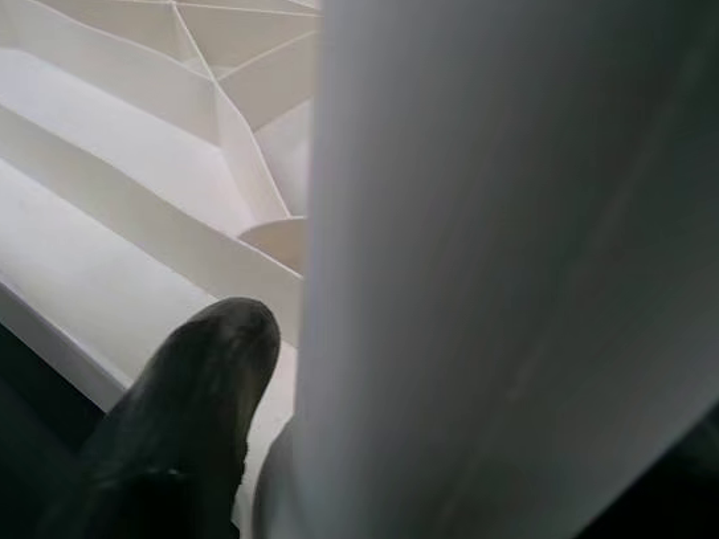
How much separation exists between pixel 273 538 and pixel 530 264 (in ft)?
0.17

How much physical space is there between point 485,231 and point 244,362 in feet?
0.12

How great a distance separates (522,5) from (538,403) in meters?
0.05

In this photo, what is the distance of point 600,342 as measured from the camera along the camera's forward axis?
0.07 m

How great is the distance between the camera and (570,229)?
65 millimetres

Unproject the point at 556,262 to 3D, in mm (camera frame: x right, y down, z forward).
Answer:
(24, -1, 67)

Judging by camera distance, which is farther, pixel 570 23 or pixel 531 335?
pixel 531 335

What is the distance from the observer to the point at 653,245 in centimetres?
6.5

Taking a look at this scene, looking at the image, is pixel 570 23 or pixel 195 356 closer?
pixel 570 23

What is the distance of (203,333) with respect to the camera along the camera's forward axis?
77 mm

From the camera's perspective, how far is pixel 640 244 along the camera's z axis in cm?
6.5

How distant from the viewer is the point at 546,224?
0.212 feet

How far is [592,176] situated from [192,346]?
2.18 inches

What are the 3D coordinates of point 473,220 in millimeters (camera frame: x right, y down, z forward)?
(13, -6, 64)

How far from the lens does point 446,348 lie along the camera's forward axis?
0.216 ft

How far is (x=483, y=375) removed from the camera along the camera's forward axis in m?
0.07

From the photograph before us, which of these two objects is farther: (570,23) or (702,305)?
(702,305)

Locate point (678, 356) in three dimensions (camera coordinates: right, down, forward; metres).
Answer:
(0.043, 0.012, 0.073)

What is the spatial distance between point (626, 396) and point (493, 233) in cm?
3.1

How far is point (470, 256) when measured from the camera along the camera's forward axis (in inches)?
2.50

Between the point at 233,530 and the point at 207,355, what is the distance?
0.02 m
